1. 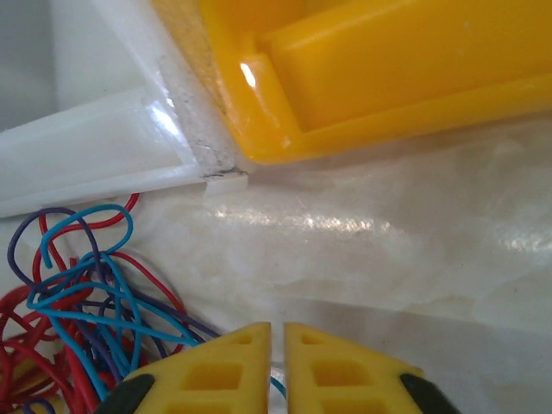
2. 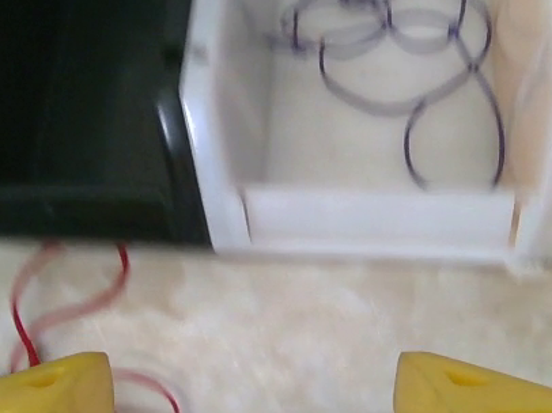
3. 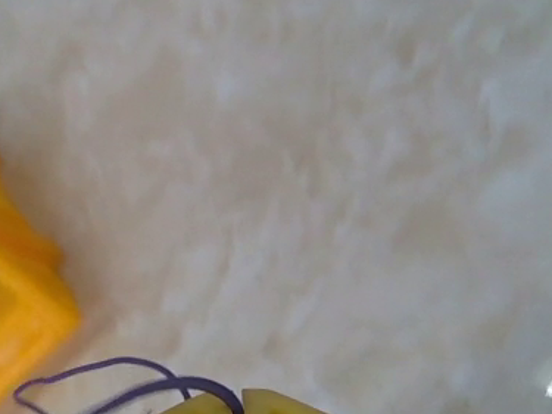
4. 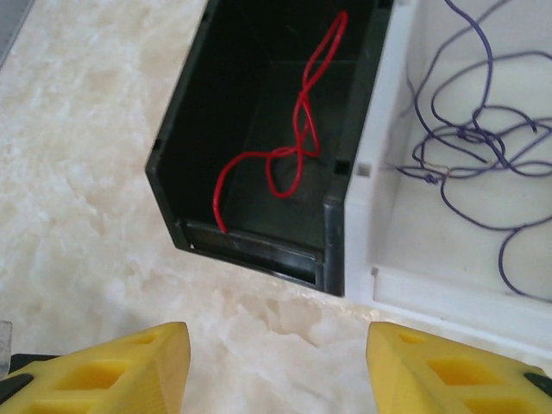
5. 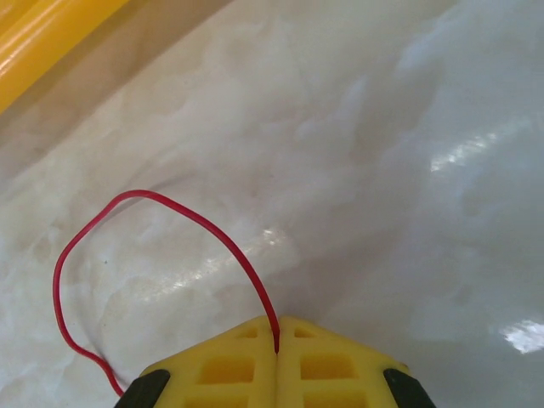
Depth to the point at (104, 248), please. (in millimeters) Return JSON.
{"result_mm": 109}
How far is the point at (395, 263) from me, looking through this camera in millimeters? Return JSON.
{"result_mm": 85}
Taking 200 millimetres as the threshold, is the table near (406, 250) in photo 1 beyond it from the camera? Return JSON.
{"result": false}
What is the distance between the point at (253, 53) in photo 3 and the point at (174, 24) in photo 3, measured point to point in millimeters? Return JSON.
{"result_mm": 60}
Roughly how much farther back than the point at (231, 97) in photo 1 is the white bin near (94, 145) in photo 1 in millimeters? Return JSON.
{"result_mm": 26}
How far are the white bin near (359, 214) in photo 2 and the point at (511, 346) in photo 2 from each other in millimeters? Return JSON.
{"result_mm": 78}
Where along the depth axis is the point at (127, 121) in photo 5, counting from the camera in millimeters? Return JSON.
{"result_mm": 103}
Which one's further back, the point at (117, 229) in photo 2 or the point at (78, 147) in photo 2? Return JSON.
{"result": "point at (78, 147) in photo 2"}
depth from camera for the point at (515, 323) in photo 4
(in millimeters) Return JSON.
{"result_mm": 144}
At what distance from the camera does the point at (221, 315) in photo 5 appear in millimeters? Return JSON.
{"result_mm": 100}
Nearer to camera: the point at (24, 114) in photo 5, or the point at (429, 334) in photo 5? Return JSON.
{"result": "point at (429, 334) in photo 5"}
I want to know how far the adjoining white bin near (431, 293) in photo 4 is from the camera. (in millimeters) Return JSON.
{"result_mm": 158}
